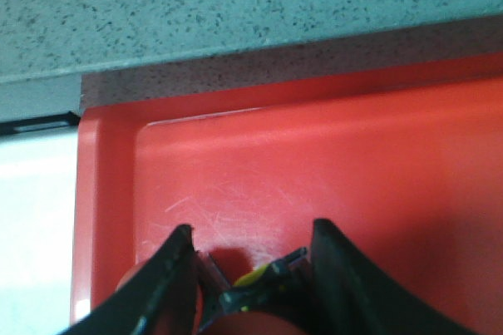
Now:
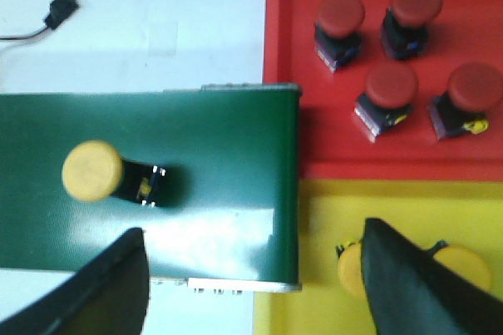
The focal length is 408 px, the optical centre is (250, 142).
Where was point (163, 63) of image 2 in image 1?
out of view
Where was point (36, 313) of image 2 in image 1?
on the gripper
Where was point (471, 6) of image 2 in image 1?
[401, 192]
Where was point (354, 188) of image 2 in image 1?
out of view
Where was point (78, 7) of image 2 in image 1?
out of view
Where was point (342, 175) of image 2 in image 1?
out of view
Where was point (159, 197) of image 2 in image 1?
out of view
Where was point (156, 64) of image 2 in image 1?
out of view
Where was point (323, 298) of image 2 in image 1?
out of view
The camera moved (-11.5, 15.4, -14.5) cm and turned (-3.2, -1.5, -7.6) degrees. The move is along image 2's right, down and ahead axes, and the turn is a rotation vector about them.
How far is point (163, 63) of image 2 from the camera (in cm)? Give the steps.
Match in image 1: out of view, so can't triangulate
Depth ≈ 41.8 cm
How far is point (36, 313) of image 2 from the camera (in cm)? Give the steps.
Match in image 1: it moves with the camera, so can't triangulate
Depth ≈ 7.3 cm
